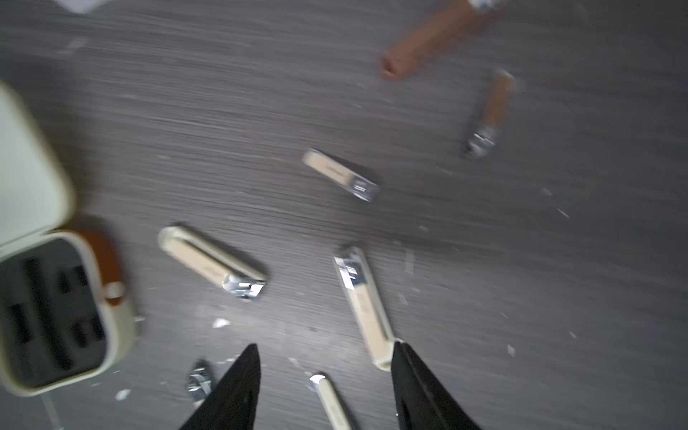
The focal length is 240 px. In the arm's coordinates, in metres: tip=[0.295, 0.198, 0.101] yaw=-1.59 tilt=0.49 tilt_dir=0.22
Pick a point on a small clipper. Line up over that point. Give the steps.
Small clipper: at (361, 187)
Where the gripper would land: (351, 291)
Error right in the image ≈ 0.007 m
Error up in the image ≈ 0.071 m
Image right, in the arm's axes = (cos(yaw), sin(yaw)) = (cos(-1.59), sin(-1.59)) = (-0.019, -1.000)
Image up, in the arm's axes = (-sin(yaw), cos(yaw)) = (1.000, -0.019)
Move = error right * image right + error up * image up = 0.007 * (-0.019, -1.000) + 0.071 * (1.000, -0.019) = (0.071, -0.008) m
Goal = tip + move = (0.295, 0.198) + (0.071, -0.008) = (0.366, 0.190) m
Length of the move = sqrt(0.071^2 + (-0.008)^2) = 0.071 m
Already lined up (within 0.02 m)? 0.071 >= 0.02, so no
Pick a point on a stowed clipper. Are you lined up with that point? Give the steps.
Stowed clipper: at (220, 267)
Where the gripper would land: (351, 291)
Error right in the image ≈ -0.099 m
Error up in the image ≈ 0.014 m
Image right, in the arm's axes = (cos(yaw), sin(yaw)) = (cos(-1.59), sin(-1.59)) = (-0.019, -1.000)
Image up, in the arm's axes = (-sin(yaw), cos(yaw)) = (1.000, -0.019)
Move = error right * image right + error up * image up = -0.099 * (-0.019, -1.000) + 0.014 * (1.000, -0.019) = (0.016, 0.099) m
Goal = tip + move = (0.295, 0.198) + (0.016, 0.099) = (0.311, 0.297) m
Length of the move = sqrt(0.016^2 + 0.099^2) = 0.100 m
Lined up (within 0.02 m)? 0.100 >= 0.02, so no
